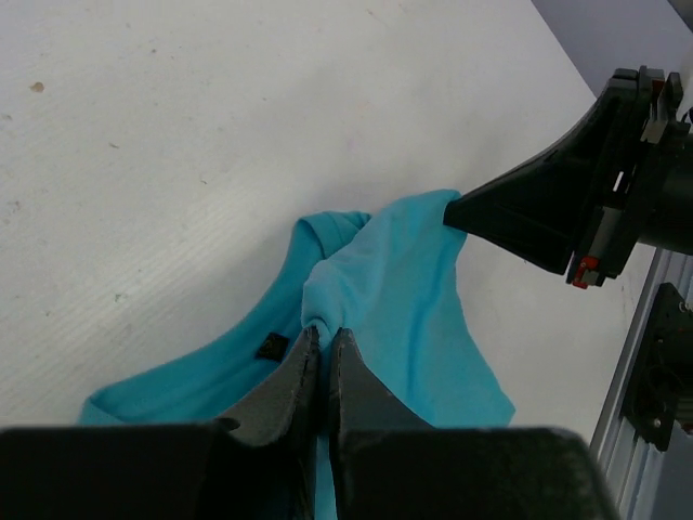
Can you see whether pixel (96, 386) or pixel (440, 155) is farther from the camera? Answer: Pixel (440, 155)
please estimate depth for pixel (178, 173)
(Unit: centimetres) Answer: 26.1 centimeters
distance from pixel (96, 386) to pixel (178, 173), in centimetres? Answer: 12.9 centimeters
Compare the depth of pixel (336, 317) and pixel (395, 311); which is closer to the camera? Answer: Pixel (336, 317)
